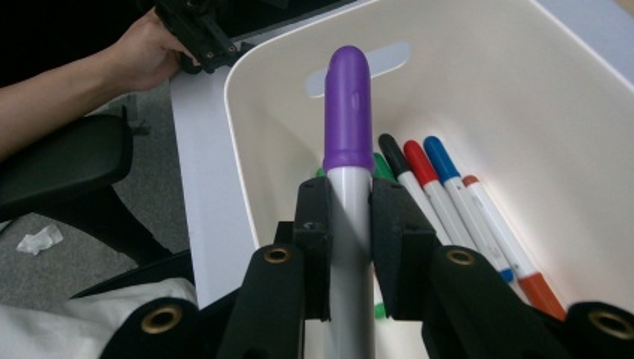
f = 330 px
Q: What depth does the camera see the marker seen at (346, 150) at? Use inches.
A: It's about 4.2 in away.
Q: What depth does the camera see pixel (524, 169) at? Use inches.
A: It's about 9.3 in away.
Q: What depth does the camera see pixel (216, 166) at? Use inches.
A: It's about 13.4 in away.
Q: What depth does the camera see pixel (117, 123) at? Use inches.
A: It's about 13.9 in away.
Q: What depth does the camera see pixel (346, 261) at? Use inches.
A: It's about 3.6 in away.
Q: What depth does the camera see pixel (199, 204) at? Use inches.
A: It's about 12.7 in away.
